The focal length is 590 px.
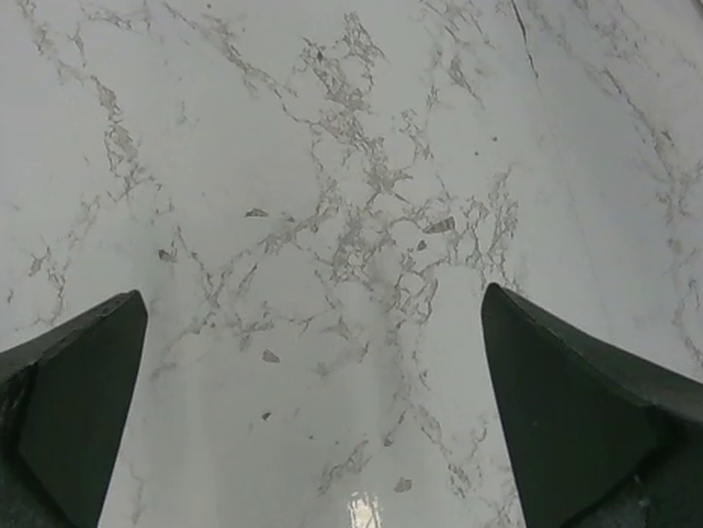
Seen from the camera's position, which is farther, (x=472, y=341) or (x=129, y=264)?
(x=472, y=341)

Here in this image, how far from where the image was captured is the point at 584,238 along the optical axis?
0.441 metres

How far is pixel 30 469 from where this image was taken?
0.091m

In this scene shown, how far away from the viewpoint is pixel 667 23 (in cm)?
55.9

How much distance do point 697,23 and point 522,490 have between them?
0.600 metres

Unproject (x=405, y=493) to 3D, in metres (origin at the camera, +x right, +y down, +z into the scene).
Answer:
(0.030, 0.129, 0.342)

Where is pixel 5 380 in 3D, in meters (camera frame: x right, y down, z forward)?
(-0.053, 0.018, 0.087)

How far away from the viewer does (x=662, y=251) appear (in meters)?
0.458

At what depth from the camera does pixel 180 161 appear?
1.221ft

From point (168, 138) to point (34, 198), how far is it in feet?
0.295

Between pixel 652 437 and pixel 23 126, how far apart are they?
379 millimetres

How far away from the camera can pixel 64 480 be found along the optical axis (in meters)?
0.103

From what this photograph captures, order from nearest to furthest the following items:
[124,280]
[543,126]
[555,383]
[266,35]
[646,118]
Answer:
1. [555,383]
2. [124,280]
3. [266,35]
4. [543,126]
5. [646,118]

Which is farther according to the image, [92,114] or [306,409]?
[92,114]

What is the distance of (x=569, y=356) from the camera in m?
0.104

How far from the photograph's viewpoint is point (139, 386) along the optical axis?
0.320m

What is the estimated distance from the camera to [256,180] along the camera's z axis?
382 millimetres

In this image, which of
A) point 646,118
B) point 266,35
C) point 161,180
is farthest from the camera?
point 646,118

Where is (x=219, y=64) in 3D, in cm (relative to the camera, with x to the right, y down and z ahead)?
(-9.3, -14.1, 40.6)

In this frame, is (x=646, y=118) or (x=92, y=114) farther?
(x=646, y=118)

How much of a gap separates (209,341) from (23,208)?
5.30 inches

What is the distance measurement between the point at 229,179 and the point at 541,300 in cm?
22.5

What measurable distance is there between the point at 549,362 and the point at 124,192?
1.004 feet
